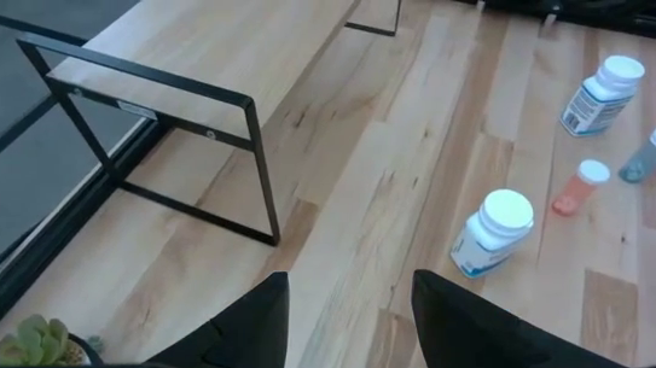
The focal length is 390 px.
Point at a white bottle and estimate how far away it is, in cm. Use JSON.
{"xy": [499, 225], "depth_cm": 31.1}
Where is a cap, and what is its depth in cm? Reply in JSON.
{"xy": [593, 173], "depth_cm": 36.4}
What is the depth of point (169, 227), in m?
0.414
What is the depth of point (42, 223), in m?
0.405
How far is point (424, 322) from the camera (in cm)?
9.5
